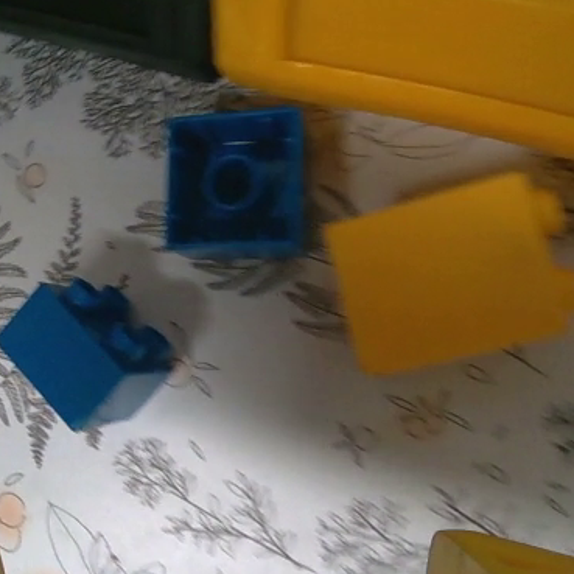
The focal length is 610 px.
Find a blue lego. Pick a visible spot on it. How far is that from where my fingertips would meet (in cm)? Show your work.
Where the fingertips would meet: pixel (216, 562), depth ≈ 9.3 cm
Blue lego: pixel (95, 363), depth ≈ 14.0 cm
Ahead = object depth - fingertip depth = 14.0 - 9.3 = 4.7 cm
Right of the fingertips ≈ -2.7 cm
Down from the fingertips ≈ -2.8 cm
Straight-line distance = sqrt(ahead^2 + right^2 + down^2) = sqrt(4.7^2 + (-2.7)^2 + (-2.8)^2) = 6.1 cm
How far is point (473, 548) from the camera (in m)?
0.082
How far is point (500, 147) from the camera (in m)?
0.143
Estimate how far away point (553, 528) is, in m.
0.137
